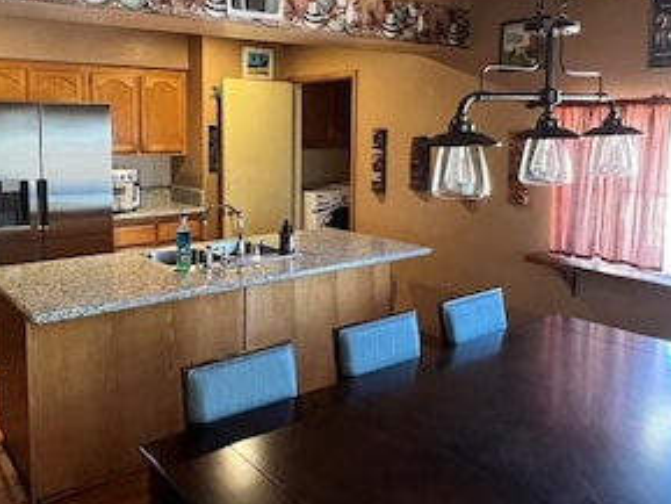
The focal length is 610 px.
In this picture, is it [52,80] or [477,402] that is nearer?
[477,402]

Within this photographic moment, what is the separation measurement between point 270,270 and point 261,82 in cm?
256

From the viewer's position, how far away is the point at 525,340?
2720mm

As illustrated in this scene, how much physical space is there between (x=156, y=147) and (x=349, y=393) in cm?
355

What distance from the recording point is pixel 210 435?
5.93 feet

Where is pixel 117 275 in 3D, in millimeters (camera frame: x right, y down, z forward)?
(-1071, 104, 2847)

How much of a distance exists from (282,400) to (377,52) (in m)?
3.36

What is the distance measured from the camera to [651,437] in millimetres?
1940

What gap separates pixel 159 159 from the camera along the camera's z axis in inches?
214

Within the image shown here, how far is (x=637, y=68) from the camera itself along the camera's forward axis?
11.5 feet

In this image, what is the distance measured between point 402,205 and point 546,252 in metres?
1.16

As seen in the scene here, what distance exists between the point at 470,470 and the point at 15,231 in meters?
3.42

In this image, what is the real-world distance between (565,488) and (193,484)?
2.97ft

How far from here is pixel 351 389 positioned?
2149 mm

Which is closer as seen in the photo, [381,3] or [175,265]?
[175,265]

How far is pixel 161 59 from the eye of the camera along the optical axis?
4827 mm

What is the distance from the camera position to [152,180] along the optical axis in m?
5.44

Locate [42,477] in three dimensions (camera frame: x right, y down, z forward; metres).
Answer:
(-1.25, 0.94, 2.54)

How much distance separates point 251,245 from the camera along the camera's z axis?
3.60 m

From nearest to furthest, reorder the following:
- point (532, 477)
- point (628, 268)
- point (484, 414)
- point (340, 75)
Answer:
1. point (532, 477)
2. point (484, 414)
3. point (628, 268)
4. point (340, 75)

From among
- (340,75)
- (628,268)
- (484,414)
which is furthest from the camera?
(340,75)

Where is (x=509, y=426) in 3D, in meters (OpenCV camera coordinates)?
(0.48, 0.50, 1.96)

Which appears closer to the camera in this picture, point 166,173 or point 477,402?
point 477,402
